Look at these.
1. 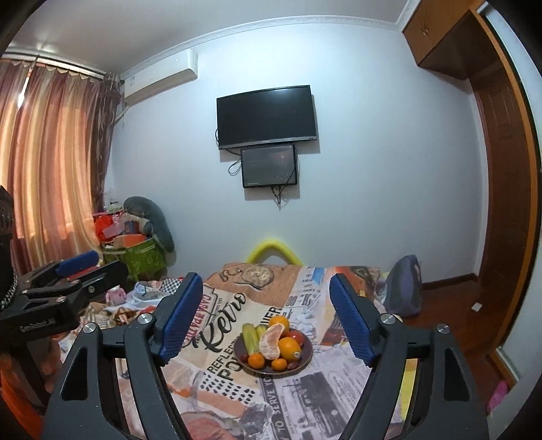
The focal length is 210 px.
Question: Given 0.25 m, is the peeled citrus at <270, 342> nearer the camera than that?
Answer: no

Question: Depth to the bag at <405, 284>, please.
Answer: 1.21 m

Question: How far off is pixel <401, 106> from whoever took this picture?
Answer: 1.20 m

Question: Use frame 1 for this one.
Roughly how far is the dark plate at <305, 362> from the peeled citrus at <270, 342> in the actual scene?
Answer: 0.09 m

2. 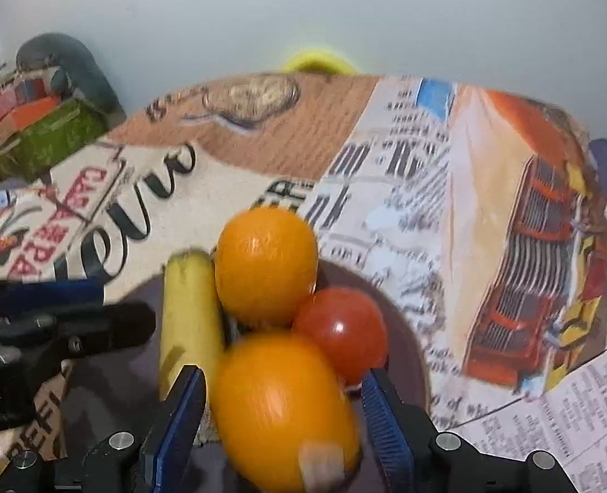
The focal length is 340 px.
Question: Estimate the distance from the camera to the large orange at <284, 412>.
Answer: 0.10 m

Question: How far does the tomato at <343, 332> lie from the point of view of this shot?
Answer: 0.15 m

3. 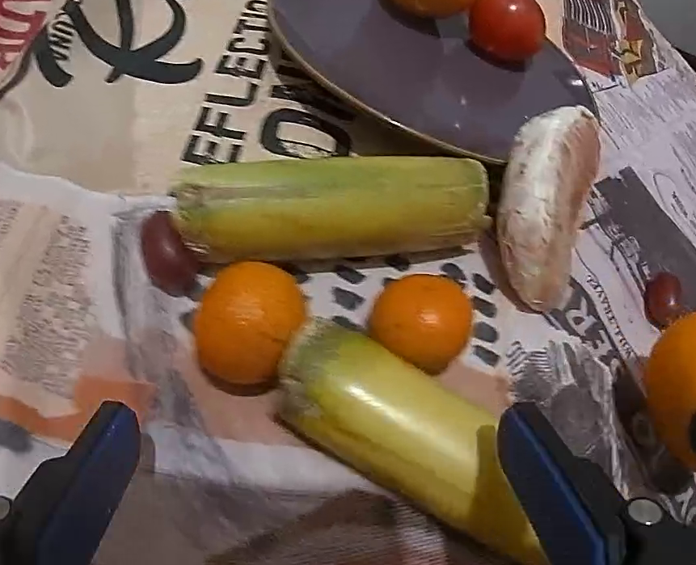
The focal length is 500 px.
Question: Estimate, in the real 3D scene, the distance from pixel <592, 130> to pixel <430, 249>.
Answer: 0.10 m

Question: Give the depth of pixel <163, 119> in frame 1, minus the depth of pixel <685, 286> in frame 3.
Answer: 1.36 m

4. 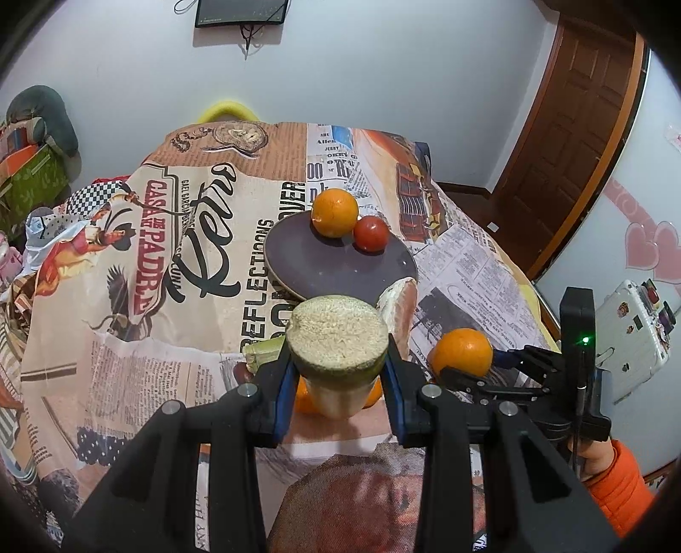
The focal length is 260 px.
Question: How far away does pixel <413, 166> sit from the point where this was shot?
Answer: 0.58 m

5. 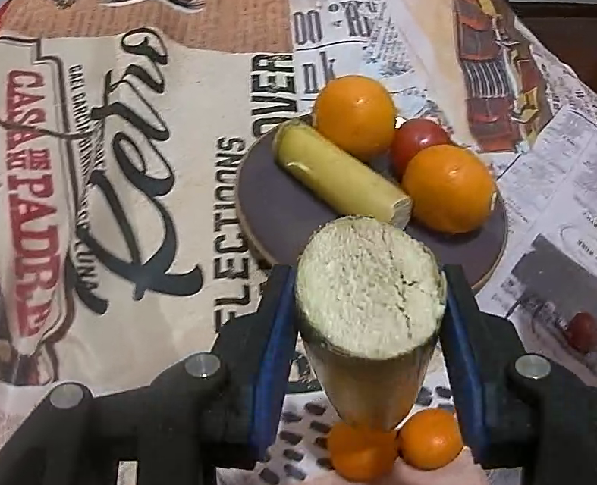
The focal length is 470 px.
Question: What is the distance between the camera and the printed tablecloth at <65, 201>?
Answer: 0.32 m

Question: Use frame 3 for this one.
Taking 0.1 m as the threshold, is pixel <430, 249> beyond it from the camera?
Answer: yes

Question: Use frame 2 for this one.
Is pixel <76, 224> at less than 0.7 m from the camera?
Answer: yes

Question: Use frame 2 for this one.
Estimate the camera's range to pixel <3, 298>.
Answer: 0.11 m

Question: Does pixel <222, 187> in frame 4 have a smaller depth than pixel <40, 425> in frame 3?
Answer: no

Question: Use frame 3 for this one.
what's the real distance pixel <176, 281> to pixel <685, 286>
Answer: 0.25 m

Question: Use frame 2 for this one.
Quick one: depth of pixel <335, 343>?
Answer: 0.15 m

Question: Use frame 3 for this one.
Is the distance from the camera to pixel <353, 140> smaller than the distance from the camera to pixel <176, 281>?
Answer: no

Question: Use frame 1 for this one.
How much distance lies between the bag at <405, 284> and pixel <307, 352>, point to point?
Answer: 1.19 m

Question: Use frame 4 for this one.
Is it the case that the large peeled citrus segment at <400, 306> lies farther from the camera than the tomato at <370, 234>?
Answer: no

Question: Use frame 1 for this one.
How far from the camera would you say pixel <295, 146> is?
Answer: 1.44 m

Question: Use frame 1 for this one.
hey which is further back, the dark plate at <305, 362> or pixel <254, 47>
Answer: pixel <254, 47>

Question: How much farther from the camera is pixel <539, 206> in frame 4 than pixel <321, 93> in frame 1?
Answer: 0.23 m

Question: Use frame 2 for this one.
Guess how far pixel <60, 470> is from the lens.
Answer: 0.05 m

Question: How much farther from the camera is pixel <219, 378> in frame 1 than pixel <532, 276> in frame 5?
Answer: 0.06 m

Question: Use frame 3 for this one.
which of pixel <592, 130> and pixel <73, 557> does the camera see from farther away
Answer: pixel <592, 130>

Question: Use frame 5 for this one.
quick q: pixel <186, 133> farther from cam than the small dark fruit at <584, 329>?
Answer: yes

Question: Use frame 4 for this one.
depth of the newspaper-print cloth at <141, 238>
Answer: 0.26 m

